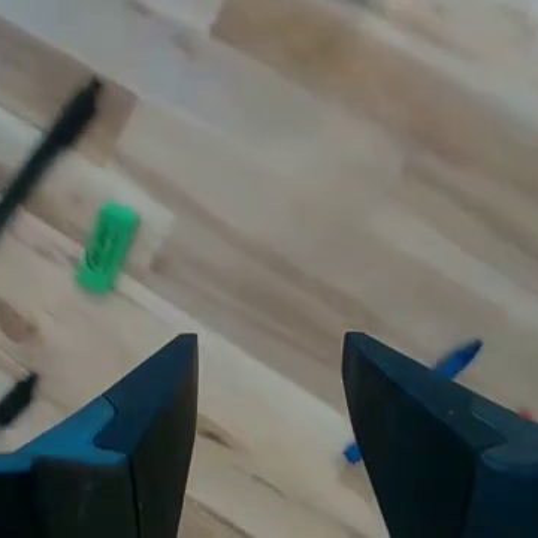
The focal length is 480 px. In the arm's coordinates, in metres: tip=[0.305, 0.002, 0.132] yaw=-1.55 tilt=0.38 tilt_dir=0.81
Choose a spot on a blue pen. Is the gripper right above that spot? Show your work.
Blue pen: pixel (468, 350)
Going straight down, the gripper lands at: (328, 281)
Gap right in the picture ≈ 0.066 m
Gap up in the picture ≈ -0.031 m
Picture right, in the arm's axes = (cos(yaw), sin(yaw)) = (cos(-1.55), sin(-1.55)) = (0.021, -1.000)
Picture up, in the arm's axes = (-sin(yaw), cos(yaw)) = (1.000, 0.021)
Move = gap right × picture right + gap up × picture up = 0.066 × (0.021, -1.000) + (-0.031) × (1.000, 0.021) = (-0.030, -0.067) m
New position = tip + move = (0.305, 0.002) + (-0.030, -0.067) = (0.275, -0.065) m
Length of the move = √((-0.030)² + (-0.067)²) = 0.073 m
Lined up (within 0.02 m)? 0.073 ≥ 0.02, so no
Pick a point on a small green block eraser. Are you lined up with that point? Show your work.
Small green block eraser: pixel (117, 221)
Going straight down, the gripper lands at: (328, 281)
Gap right in the picture ≈ -0.113 m
Gap up in the picture ≈ 0.030 m
Picture right, in the arm's axes = (cos(yaw), sin(yaw)) = (cos(-1.55), sin(-1.55)) = (0.021, -1.000)
Picture up, in the arm's axes = (-sin(yaw), cos(yaw)) = (1.000, 0.021)
Move = gap right × picture right + gap up × picture up = -0.113 × (0.021, -1.000) + 0.030 × (1.000, 0.021) = (0.028, 0.114) m
New position = tip + move = (0.305, 0.002) + (0.028, 0.114) = (0.333, 0.116) m
Length of the move = √(0.028² + 0.114²) = 0.117 m
Lined up (within 0.02 m)? 0.117 ≥ 0.02, so no
